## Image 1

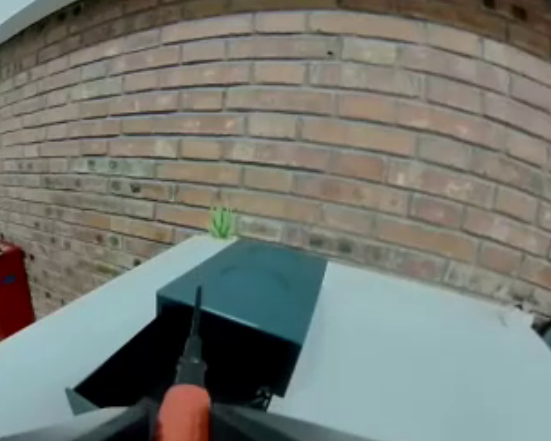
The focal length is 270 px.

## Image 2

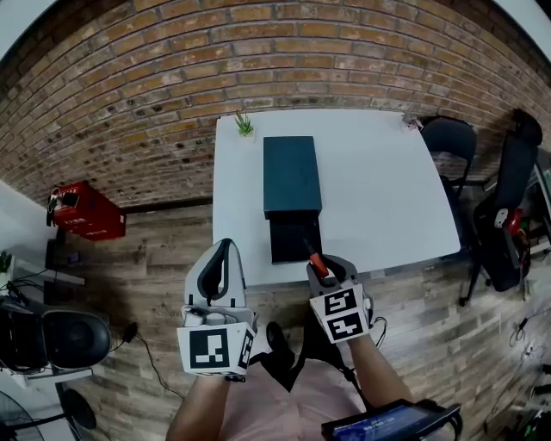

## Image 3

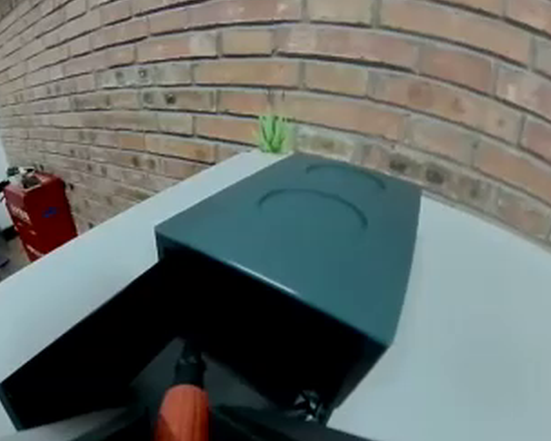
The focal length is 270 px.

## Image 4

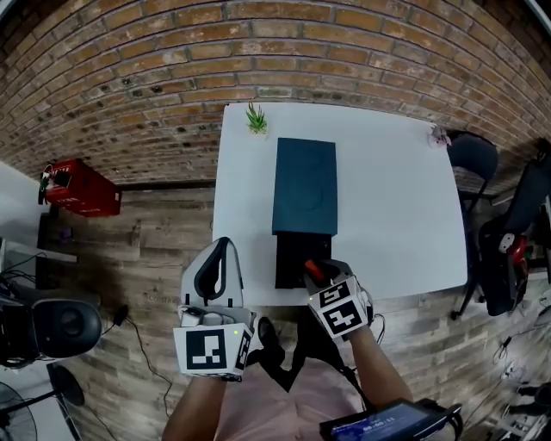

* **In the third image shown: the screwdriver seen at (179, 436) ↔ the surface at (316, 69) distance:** 53 centimeters
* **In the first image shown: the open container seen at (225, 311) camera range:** 23 centimeters
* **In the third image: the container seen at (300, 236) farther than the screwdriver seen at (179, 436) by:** 9 centimeters
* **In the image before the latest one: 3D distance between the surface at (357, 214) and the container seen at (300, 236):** 6 centimeters
